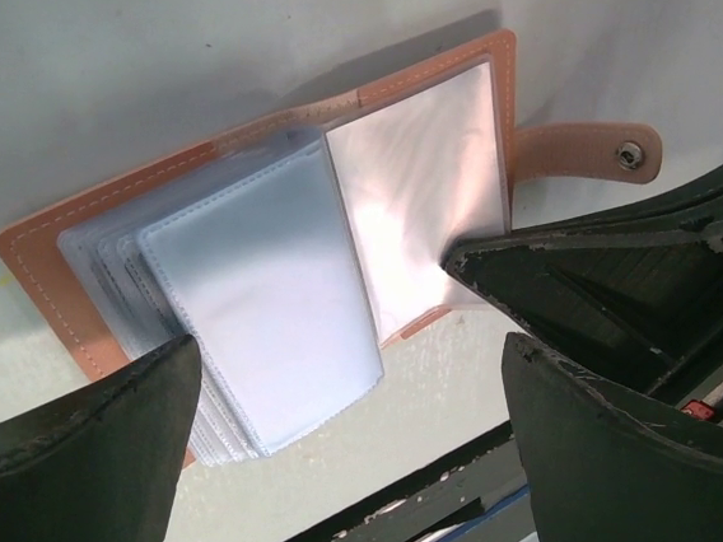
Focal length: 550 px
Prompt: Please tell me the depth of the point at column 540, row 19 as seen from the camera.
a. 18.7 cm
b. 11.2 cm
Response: a

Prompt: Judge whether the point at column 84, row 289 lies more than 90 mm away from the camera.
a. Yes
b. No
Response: a

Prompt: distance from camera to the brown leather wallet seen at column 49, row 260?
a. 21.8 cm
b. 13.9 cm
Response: b

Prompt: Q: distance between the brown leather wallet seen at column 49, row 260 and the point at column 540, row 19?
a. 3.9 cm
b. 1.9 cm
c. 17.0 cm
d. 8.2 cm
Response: c

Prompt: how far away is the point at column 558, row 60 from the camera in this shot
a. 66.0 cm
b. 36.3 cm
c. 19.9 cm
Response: c

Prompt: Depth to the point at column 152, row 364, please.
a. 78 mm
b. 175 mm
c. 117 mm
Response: c

